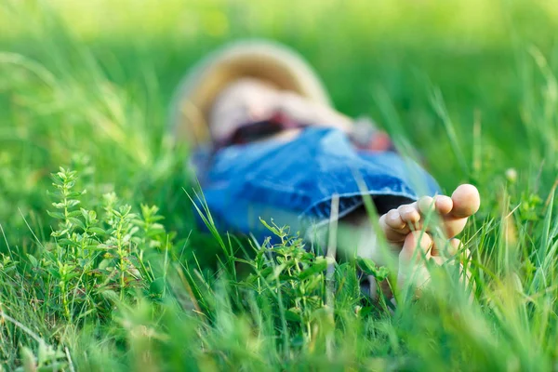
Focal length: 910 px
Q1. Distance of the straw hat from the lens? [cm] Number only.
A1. 168

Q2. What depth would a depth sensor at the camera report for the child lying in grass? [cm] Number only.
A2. 113

